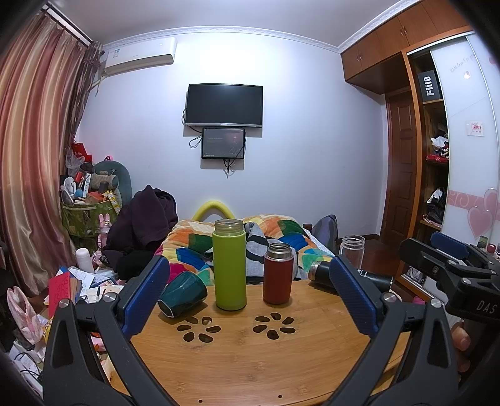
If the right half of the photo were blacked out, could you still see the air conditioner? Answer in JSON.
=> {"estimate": "yes"}
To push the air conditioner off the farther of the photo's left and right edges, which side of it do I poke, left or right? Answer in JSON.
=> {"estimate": "left"}
